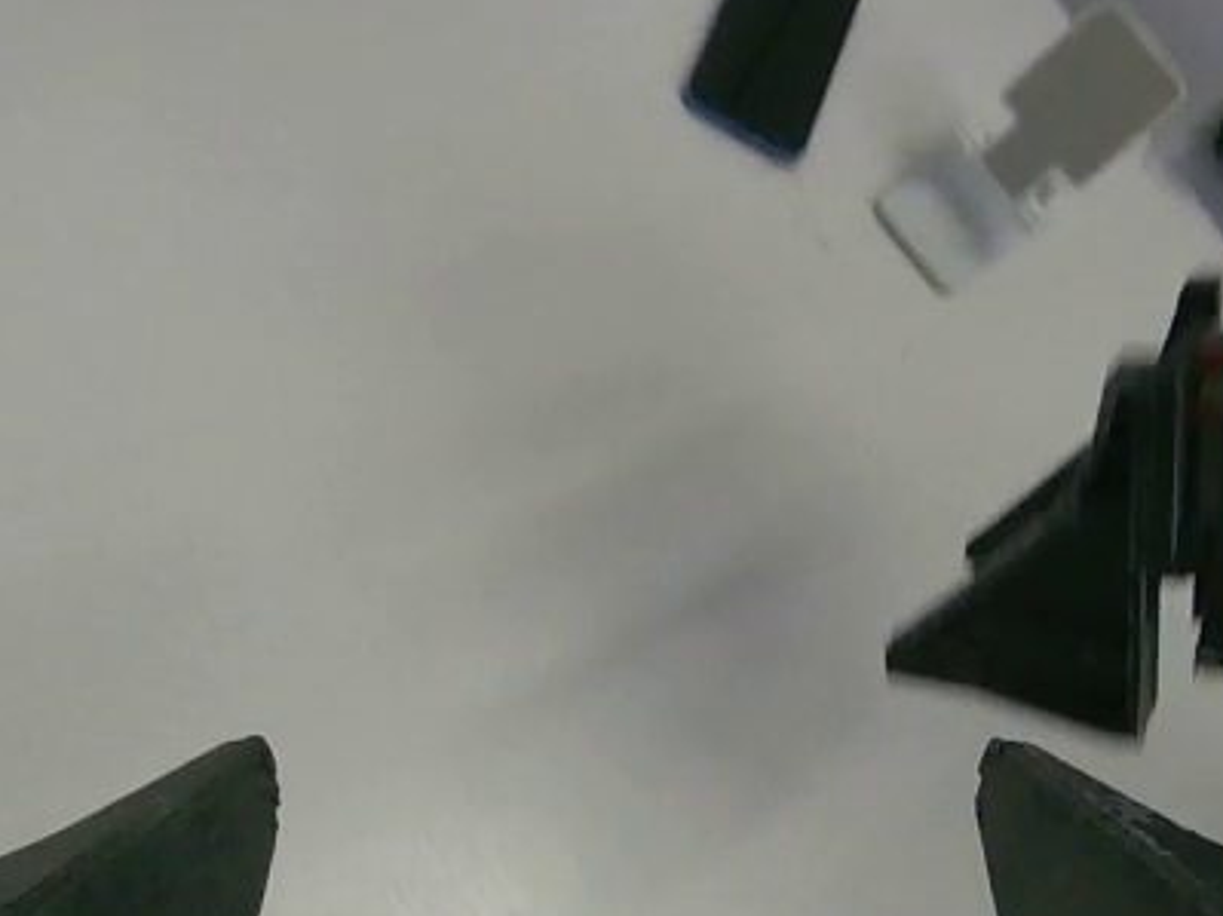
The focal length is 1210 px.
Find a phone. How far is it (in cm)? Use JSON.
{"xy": [764, 71], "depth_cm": 62.3}
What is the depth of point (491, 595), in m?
0.48
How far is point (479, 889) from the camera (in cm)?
44.5
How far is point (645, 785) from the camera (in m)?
0.48
